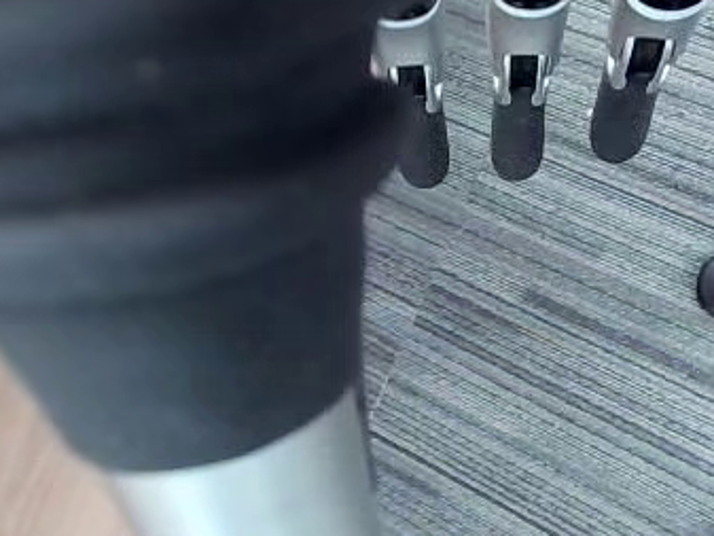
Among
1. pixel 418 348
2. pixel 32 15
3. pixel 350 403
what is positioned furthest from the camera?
pixel 418 348

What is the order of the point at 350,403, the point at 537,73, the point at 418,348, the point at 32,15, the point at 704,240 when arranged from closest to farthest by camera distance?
the point at 32,15
the point at 350,403
the point at 537,73
the point at 704,240
the point at 418,348

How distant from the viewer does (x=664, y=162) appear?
1.811 ft

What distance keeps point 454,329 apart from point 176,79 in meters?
0.589

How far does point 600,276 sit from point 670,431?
0.498 ft

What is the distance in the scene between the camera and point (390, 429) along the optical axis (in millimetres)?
636

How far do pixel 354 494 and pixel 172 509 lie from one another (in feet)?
0.056

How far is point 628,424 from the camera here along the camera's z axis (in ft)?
1.788

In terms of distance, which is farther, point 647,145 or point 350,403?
point 647,145

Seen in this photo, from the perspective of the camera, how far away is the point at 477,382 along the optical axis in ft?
1.982

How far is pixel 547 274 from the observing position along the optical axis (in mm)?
585

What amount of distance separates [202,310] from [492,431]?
0.585 m

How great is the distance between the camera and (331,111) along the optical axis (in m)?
0.049

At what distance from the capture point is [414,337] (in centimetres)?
63.4

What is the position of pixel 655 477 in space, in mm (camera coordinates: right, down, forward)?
(265, 187, 531)

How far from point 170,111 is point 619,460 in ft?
1.934

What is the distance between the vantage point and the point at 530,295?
0.590 m

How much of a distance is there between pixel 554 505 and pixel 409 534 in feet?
0.486

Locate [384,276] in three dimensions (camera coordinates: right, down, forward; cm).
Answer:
(2.9, 0.9, 65.2)

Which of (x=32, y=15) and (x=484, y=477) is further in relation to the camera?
(x=484, y=477)

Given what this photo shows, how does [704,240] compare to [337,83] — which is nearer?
[337,83]

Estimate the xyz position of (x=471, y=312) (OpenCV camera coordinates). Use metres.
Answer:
(0.111, 0.043, 0.613)

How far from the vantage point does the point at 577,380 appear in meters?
0.566
